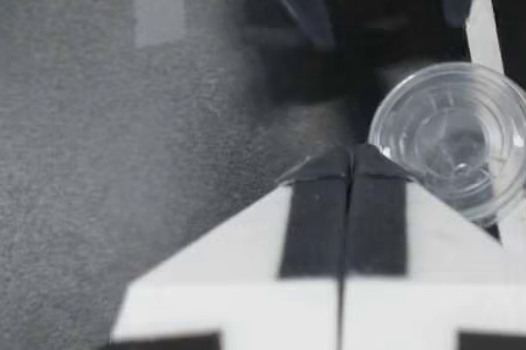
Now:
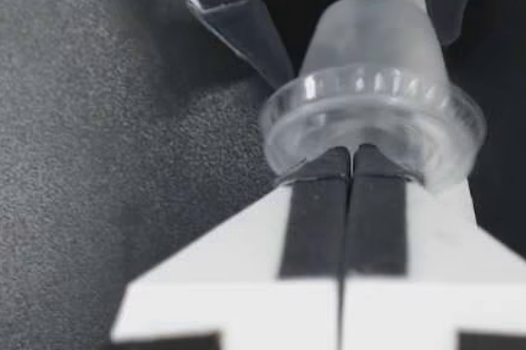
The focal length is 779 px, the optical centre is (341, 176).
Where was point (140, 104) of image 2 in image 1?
[260, 144]
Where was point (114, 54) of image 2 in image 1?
[239, 102]
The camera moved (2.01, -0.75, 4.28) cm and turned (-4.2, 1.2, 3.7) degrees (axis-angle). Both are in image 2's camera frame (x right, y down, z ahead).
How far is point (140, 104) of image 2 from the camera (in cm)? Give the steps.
Match in image 1: (260, 144)
Lens distortion: small
Without the rotation = (260, 144) rotated by (4.2, -1.2, -3.7) degrees = (239, 92)
Disparity in x = 239 - 140 = 99 px
Pixels from centre = 239 - 341 = -102 px
Depth = (focal length * move right - pixels from centre * move ahead) / disparity = (779 * 2.01 - (-102) * 4.28) / 99 = (1565.79 - (-436.56)) / 99 = 2002.35 / 99 = 20.2 cm
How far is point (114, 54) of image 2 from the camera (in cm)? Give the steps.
Match in image 1: (239, 102)
Lens distortion: small
Without the rotation = (239, 102) rotated by (4.2, -1.2, -3.7) degrees = (215, 51)
Disparity in x = 215 - 114 = 101 px
Pixels from centre = 215 - 341 = -126 px
Depth = (focal length * move right - pixels from centre * move ahead) / disparity = (779 * 2.01 - (-126) * 4.28) / 101 = (1565.79 - (-539.28)) / 101 = 2105.07 / 101 = 20.8 cm
